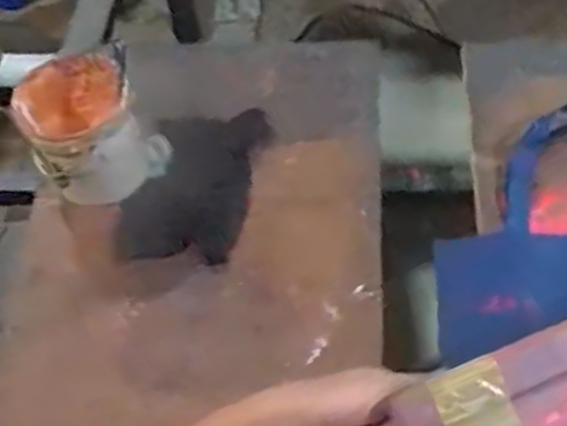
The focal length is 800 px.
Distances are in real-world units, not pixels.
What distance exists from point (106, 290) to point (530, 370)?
49.7 cm

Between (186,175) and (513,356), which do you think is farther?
(186,175)

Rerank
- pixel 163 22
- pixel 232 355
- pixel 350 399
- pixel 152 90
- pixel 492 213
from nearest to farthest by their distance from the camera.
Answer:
pixel 350 399 < pixel 232 355 < pixel 492 213 < pixel 152 90 < pixel 163 22

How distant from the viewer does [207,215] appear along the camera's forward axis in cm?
91.2

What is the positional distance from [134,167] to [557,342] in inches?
21.06

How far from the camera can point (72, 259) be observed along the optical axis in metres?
0.908

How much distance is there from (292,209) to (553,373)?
1.391ft

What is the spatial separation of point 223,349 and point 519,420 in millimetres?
364

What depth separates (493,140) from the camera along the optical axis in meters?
0.951

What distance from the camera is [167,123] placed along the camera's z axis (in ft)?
3.266

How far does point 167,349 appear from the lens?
2.655ft

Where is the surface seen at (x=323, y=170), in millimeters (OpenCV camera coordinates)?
(46, -49, 929)

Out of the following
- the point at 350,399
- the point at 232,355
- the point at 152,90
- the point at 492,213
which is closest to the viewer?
the point at 350,399

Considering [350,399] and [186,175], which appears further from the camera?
[186,175]

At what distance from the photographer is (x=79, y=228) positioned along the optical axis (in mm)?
920

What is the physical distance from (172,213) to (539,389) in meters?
0.508

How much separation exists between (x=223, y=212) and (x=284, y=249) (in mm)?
93

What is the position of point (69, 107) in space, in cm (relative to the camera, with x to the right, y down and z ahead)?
(-24.8, -12.1, 94.0)

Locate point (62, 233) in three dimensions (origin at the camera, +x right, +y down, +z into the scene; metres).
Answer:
(-0.252, 0.024, 0.922)

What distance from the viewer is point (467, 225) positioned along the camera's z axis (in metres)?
0.929

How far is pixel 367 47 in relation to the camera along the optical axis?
107.4cm

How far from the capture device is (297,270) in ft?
2.776

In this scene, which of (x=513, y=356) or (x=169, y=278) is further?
(x=169, y=278)
